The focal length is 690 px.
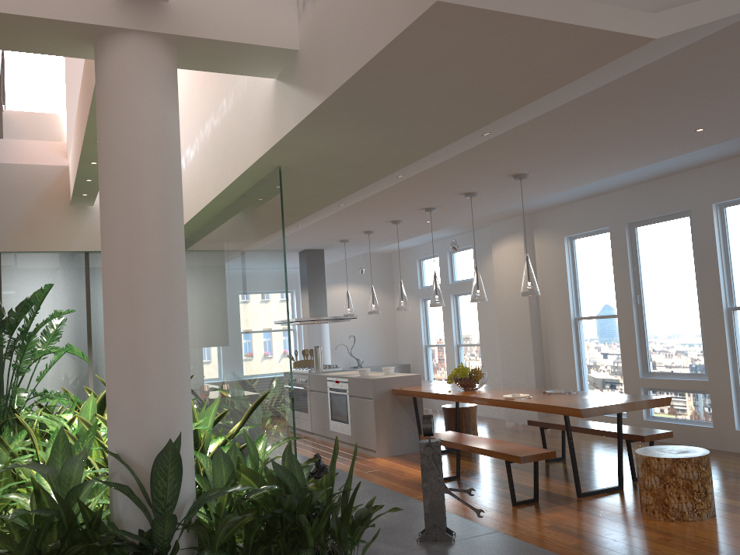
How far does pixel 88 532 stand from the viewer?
2.50 m

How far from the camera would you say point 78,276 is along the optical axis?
6.59 metres

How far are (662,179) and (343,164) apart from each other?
4538 millimetres

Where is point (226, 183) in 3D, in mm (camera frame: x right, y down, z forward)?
(-878, -573, 4216)

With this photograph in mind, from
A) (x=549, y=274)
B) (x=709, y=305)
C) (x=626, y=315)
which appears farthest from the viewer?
(x=549, y=274)

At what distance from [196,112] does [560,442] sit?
513 cm

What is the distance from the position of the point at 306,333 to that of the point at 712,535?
8664 mm

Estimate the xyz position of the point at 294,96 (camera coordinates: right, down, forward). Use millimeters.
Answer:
(-340, -810, 3089)

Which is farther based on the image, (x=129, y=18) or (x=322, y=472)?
(x=322, y=472)

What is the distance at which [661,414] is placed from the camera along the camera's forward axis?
7.27 metres

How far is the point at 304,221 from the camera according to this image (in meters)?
6.02

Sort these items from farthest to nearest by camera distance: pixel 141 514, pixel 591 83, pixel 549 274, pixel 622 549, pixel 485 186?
pixel 549 274
pixel 485 186
pixel 622 549
pixel 591 83
pixel 141 514

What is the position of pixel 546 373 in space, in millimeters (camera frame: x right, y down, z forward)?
(2245, 1219, 8760)

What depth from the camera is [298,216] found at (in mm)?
5403

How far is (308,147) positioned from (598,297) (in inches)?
220

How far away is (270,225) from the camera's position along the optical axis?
3919mm

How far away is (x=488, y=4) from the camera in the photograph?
2064 millimetres

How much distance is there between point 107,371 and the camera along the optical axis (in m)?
2.68

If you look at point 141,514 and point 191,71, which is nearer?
point 141,514

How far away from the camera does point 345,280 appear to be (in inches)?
475

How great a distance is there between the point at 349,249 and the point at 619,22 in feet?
25.1

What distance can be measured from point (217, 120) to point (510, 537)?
2.99 meters

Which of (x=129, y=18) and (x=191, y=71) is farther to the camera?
(x=191, y=71)
